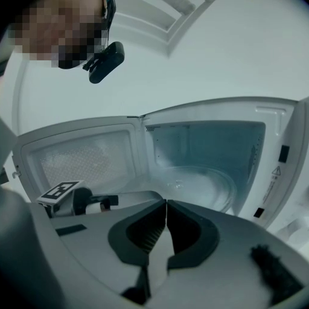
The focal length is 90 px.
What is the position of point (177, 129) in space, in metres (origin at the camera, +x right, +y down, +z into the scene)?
(0.099, -0.111, 0.375)

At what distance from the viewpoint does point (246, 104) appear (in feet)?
0.243

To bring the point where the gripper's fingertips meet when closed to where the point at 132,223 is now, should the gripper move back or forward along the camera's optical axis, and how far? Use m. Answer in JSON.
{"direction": "back", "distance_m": 0.047}

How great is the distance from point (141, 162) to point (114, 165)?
8.3 cm

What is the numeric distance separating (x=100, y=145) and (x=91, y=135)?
3.7 cm

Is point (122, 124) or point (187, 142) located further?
point (187, 142)

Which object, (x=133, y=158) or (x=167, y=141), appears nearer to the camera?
(x=133, y=158)

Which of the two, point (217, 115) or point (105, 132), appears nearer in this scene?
point (217, 115)

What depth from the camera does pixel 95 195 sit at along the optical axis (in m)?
0.120

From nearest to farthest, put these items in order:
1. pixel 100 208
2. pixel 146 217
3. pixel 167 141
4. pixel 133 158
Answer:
pixel 146 217
pixel 100 208
pixel 133 158
pixel 167 141

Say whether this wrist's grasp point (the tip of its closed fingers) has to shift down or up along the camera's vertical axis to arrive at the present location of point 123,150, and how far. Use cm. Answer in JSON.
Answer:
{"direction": "up", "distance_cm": 6.4}

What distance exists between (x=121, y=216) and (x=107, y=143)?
0.212 m

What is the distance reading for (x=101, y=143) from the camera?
0.755ft

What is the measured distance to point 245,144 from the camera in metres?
0.230

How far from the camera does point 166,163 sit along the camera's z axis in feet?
1.298

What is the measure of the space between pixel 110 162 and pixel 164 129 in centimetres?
21.4

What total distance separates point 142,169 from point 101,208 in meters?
0.209

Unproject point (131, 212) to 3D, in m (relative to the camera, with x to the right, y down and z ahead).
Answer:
(-0.022, 0.053, 0.076)

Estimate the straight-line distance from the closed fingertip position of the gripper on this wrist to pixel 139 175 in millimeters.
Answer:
216

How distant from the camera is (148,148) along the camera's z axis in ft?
0.975

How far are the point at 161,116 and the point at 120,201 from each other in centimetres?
19.2

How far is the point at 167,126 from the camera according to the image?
1.090 ft

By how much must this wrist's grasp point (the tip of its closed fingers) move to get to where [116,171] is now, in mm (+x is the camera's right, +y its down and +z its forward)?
(-124, 0, 165)

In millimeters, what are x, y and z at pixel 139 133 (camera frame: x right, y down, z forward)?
(-45, -64, 271)

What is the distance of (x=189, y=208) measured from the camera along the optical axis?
77mm

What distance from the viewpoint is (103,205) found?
0.113 meters

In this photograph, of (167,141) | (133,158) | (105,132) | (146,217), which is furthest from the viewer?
(167,141)
